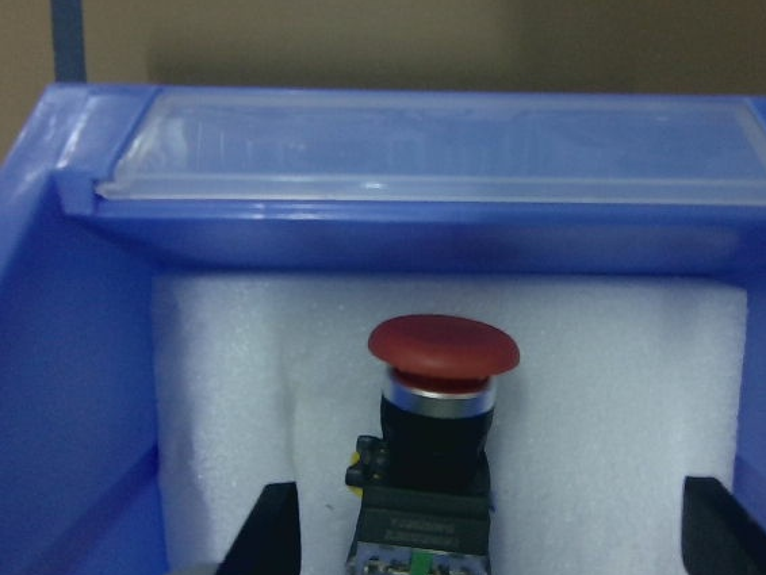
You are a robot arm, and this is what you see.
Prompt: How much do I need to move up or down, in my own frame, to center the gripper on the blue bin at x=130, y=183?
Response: From the hand camera's perspective, the blue bin at x=130, y=183 is offset from the gripper centerline by 7.9 cm up.

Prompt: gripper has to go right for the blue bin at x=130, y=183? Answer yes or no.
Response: No.

